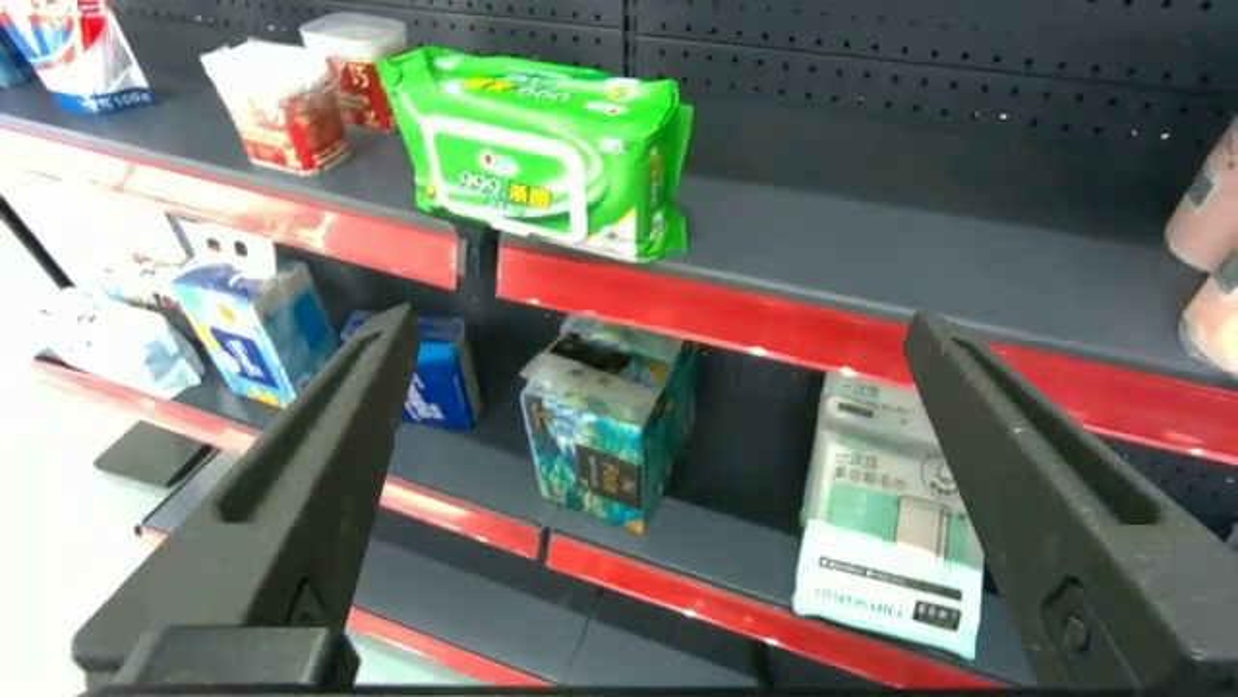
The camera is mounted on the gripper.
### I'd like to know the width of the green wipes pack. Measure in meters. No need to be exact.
0.11 m

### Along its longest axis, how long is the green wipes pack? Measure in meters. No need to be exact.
0.19 m

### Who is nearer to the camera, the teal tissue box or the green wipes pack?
the green wipes pack

